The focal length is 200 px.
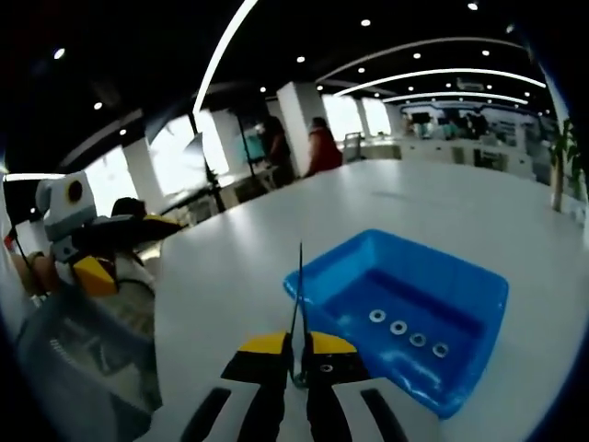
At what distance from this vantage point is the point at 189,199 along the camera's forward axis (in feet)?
2.334

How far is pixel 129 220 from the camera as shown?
16.0cm

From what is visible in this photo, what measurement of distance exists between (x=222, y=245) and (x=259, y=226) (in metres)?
0.107

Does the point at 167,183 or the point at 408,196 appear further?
the point at 167,183

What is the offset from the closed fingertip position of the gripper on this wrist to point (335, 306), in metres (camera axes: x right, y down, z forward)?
(0.037, 0.013, 0.068)

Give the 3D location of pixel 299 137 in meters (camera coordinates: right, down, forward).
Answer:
(0.060, -2.034, 3.707)

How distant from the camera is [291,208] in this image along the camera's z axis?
0.547 m

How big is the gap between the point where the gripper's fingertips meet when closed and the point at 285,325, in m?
0.076

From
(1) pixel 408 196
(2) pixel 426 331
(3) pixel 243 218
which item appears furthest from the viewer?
(3) pixel 243 218

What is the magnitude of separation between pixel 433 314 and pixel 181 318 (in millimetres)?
313

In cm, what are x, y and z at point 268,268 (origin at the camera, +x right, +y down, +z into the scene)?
(-4.5, 5.2, 30.1)

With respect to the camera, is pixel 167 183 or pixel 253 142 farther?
pixel 167 183

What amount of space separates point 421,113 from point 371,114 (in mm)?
1674

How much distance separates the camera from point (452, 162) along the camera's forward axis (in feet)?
5.519

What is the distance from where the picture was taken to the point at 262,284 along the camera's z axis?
26.8 centimetres

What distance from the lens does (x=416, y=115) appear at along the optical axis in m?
3.615

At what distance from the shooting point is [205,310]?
23.8 cm

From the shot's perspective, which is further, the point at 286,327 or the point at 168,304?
the point at 168,304

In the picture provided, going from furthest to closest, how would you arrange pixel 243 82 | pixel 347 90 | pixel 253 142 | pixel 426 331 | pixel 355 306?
pixel 347 90 → pixel 243 82 → pixel 253 142 → pixel 355 306 → pixel 426 331

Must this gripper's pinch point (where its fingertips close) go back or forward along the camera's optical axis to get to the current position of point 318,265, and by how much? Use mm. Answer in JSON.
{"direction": "forward", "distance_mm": 66}

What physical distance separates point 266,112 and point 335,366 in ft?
6.809

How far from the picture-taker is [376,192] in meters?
0.500

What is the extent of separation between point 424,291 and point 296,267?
17.9 cm

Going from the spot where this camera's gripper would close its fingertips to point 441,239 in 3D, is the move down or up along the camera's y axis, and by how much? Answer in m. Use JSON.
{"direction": "up", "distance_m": 0.055}

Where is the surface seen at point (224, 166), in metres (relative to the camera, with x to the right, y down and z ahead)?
(-1.572, -1.499, 3.839)

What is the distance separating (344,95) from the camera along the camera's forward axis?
427.4 cm

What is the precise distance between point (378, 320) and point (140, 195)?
4449mm
